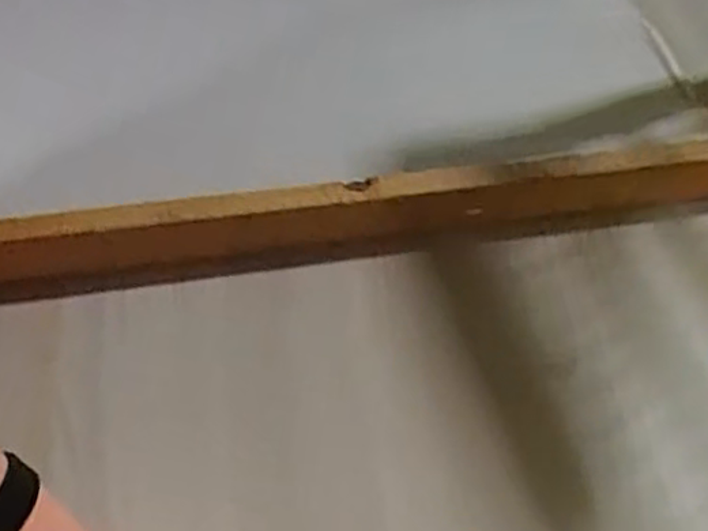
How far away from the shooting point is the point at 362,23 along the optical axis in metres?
0.814

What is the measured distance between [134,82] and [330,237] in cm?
51.0

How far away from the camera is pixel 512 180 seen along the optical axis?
22.06 inches

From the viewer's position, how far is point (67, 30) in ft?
3.085

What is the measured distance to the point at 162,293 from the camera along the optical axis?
20.85 inches

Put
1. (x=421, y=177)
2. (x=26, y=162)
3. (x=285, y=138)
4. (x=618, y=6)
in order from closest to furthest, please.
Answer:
(x=421, y=177) < (x=618, y=6) < (x=285, y=138) < (x=26, y=162)

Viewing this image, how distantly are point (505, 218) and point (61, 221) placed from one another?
0.298 metres

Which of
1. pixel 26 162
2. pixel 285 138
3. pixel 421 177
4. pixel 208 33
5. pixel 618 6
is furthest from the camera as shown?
pixel 26 162

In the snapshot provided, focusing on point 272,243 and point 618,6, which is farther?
point 618,6

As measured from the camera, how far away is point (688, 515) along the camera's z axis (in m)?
0.473

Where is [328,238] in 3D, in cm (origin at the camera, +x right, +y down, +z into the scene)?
(-1.7, -1.8, 56.1)

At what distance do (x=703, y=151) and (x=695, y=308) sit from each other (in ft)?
0.376

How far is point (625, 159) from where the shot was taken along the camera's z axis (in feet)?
1.880

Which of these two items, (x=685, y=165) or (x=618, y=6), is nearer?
(x=685, y=165)

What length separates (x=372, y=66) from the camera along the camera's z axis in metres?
0.870

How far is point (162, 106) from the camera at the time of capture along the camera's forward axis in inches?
38.84

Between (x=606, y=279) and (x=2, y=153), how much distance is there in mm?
870

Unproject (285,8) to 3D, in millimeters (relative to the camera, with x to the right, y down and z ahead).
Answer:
(-67, -250, 791)

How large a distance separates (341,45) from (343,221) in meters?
0.347

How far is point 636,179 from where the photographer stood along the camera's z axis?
581mm

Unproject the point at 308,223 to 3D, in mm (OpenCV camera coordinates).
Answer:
(-31, -28, 545)

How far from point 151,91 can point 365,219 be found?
51.4cm

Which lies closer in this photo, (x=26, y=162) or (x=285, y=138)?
(x=285, y=138)
